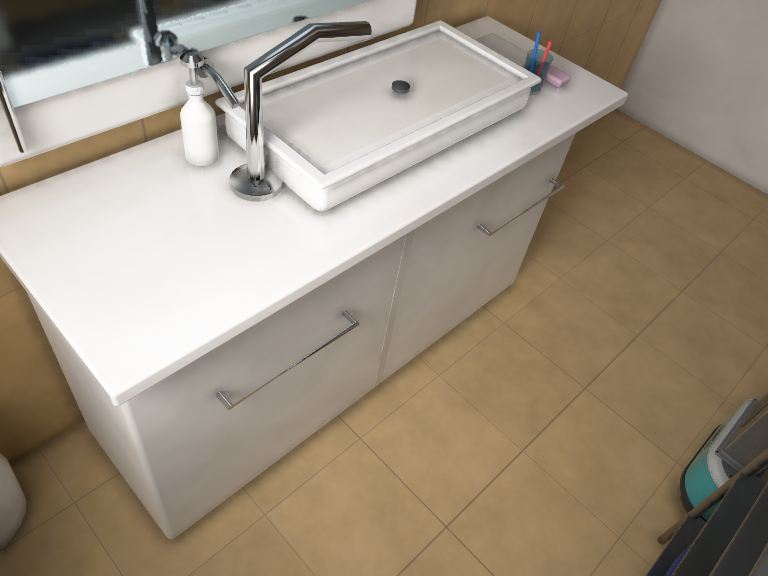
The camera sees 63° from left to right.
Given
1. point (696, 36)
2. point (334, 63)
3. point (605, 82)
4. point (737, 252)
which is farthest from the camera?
point (696, 36)

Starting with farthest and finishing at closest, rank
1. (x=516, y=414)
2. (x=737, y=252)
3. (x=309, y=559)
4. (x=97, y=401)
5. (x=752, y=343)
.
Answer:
(x=737, y=252), (x=752, y=343), (x=516, y=414), (x=309, y=559), (x=97, y=401)

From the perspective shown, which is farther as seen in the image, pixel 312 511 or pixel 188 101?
pixel 312 511

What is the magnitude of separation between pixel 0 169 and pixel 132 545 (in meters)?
1.002

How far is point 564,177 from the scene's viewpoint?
2.951 m

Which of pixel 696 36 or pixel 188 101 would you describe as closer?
pixel 188 101

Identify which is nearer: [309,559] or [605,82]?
[309,559]

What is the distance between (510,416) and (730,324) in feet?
3.467

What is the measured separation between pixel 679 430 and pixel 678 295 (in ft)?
2.122

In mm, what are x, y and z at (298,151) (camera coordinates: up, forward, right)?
(283, 1303, -177)

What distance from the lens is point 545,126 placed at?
1632 millimetres

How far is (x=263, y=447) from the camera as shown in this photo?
1.704 m

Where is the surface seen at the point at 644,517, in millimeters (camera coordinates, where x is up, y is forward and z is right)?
(-683, 1873, 775)

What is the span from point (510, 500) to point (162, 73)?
146.1 centimetres

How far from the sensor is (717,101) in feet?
9.958

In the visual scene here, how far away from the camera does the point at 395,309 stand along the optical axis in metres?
1.762

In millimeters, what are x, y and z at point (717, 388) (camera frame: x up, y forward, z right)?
(-356, 2232, 1182)

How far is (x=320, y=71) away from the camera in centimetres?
150.2

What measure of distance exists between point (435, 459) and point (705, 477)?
76.0cm

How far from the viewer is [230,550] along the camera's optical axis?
1.664 metres

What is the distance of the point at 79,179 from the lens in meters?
1.281

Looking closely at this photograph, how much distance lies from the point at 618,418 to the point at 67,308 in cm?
171.7

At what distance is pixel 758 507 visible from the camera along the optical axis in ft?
3.769
